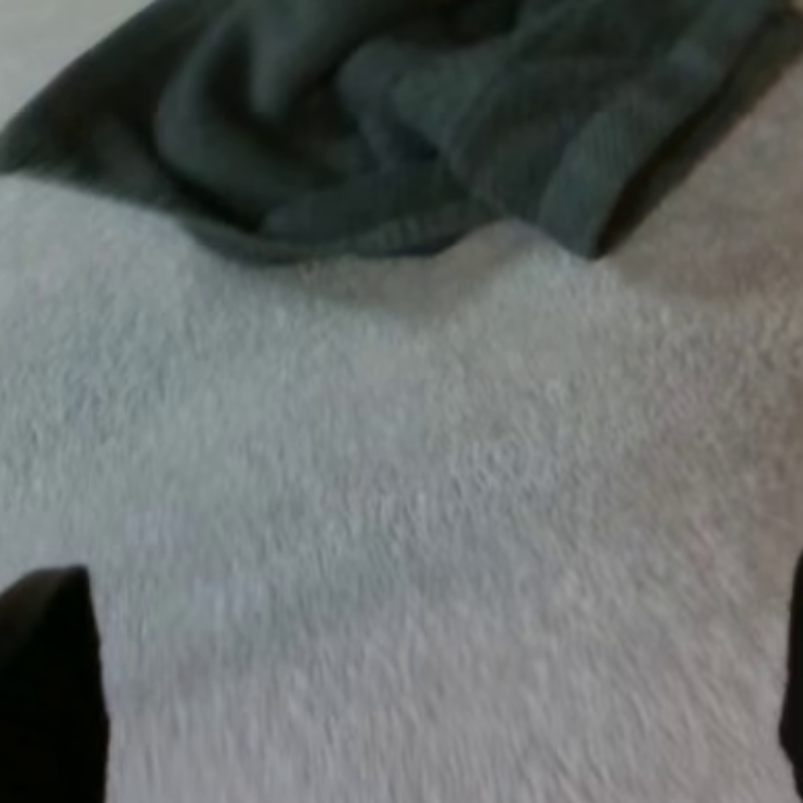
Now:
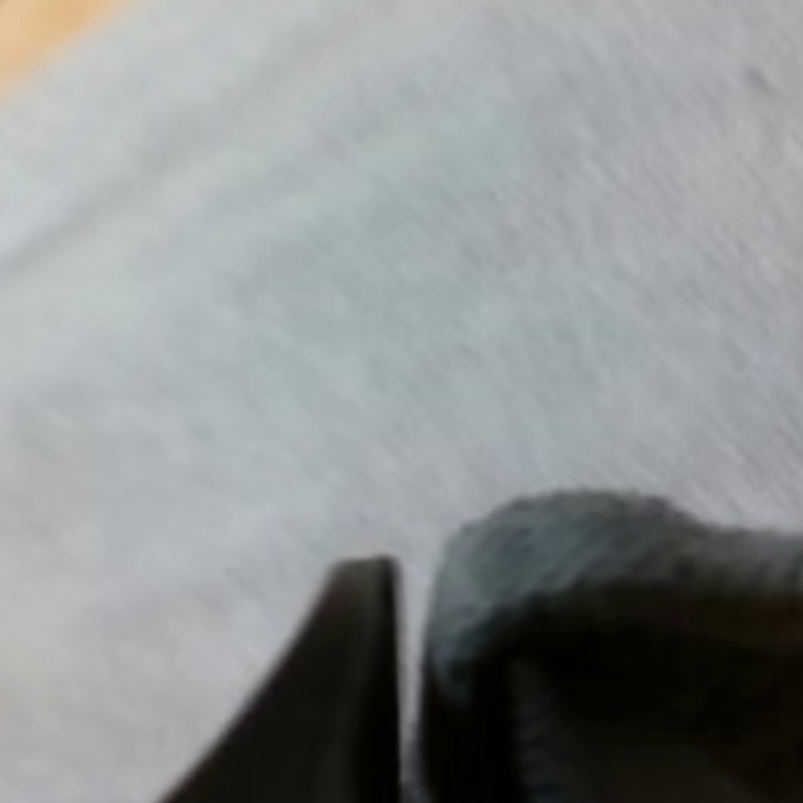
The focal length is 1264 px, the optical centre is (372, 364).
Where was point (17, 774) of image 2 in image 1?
out of view
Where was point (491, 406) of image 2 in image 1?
out of view
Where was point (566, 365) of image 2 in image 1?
out of view
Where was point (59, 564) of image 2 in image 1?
out of view
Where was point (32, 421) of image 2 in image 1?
out of view
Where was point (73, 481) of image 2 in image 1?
out of view
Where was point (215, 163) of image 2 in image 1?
out of view
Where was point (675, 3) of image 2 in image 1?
out of view
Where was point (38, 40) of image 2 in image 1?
out of view
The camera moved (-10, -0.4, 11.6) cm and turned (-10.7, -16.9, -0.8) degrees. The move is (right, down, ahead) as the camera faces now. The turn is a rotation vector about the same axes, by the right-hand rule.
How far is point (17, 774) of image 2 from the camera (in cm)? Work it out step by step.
Same point in image 1: out of view, so can't triangulate
Depth ≈ 51.5 cm
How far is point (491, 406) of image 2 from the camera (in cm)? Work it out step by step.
Same point in image 1: out of view, so can't triangulate
Depth ≈ 34.5 cm
